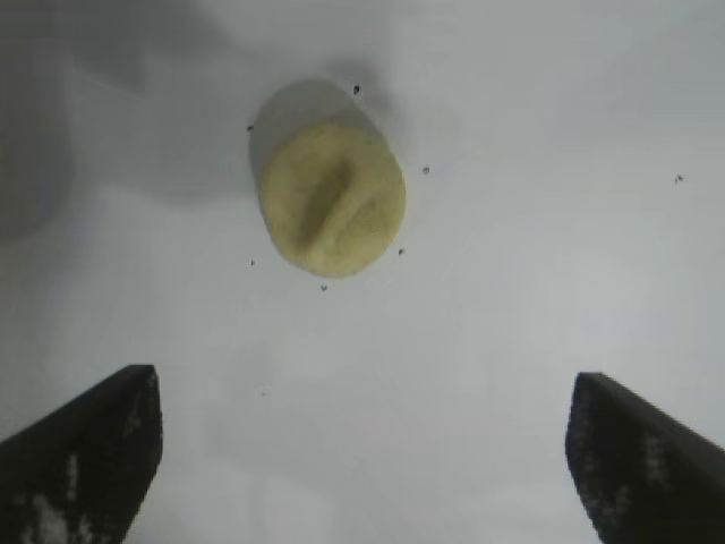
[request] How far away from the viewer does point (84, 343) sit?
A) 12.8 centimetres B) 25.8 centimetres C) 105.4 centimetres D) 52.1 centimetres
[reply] B
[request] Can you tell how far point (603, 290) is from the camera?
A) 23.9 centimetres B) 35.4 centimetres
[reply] A
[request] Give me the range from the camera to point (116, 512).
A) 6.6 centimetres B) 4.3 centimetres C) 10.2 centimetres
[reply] C
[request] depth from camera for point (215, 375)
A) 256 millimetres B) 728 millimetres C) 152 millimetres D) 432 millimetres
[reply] A
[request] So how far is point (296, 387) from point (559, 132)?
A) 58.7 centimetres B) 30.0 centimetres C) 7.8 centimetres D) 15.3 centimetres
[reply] D
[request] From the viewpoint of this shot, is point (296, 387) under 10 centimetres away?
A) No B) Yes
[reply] A
